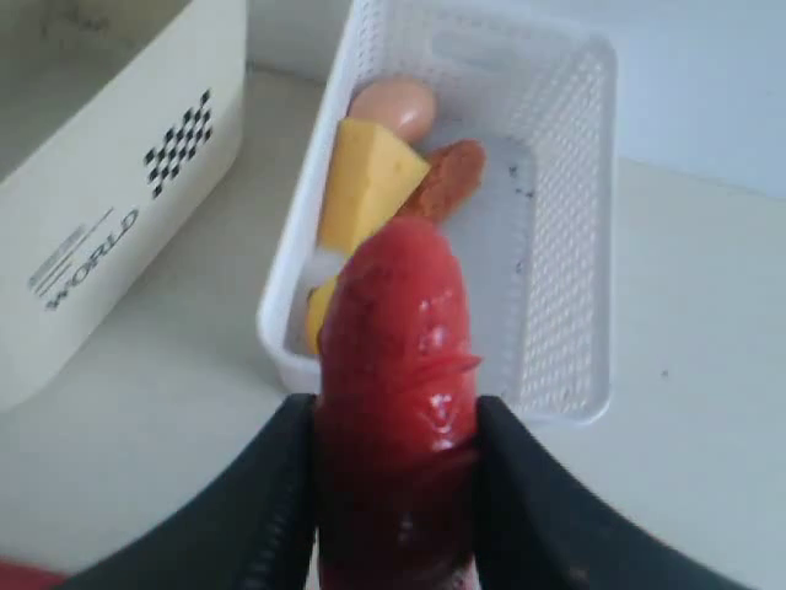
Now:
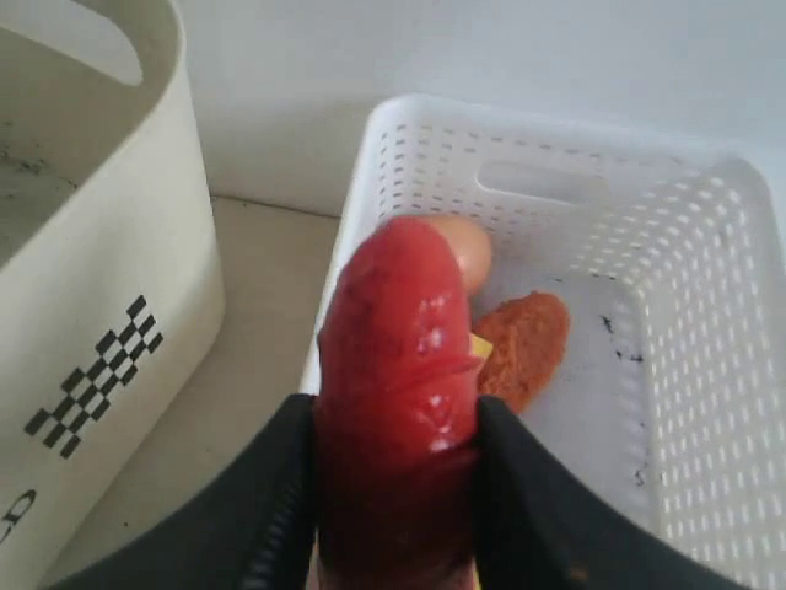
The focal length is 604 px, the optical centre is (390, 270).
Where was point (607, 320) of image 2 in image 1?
[513, 169]
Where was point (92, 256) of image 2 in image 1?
[193, 48]
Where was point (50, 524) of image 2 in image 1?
[137, 246]
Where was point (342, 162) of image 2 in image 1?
[330, 31]
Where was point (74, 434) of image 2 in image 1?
[161, 179]
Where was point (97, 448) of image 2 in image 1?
[168, 200]
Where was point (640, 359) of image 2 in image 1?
[531, 195]
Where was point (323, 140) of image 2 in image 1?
[318, 12]
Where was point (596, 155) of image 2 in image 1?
[510, 33]
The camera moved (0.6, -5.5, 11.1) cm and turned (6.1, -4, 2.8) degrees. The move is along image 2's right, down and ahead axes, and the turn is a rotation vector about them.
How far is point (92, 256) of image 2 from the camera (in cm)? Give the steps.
Same point in image 1: (193, 48)
Lens distortion: small
Corrected for the turn = (193, 48) rotated by (-6.1, 4, -2.8) degrees = (236, 130)
Shift in x = 236 − 92 = 144 px
Pixels from centre = 236 − 390 = -154 px
Depth = (focal length × move right − pixels from centre × move ahead) / shift = (604 × 0.6 − (-154) × 11.1) / 144 = (362.4 − (-1709.4)) / 144 = 2071.8 / 144 = 14.4 cm
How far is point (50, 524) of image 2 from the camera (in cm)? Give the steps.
Same point in image 1: (137, 246)
Lens distortion: small
Corrected for the turn = (137, 246) rotated by (-6.1, 4, -2.8) degrees = (185, 321)
Shift in y = 321 − 524 = -203 px
Pixels from centre = 321 − 270 = 51 px
Depth = (focal length × move down − pixels from centre × move ahead) / shift = (604 × (-5.5) − 51 × 11.1) / (-203) = (-3322 − 566.1) / (-203) = -3888.1 / (-203) = 19.2 cm
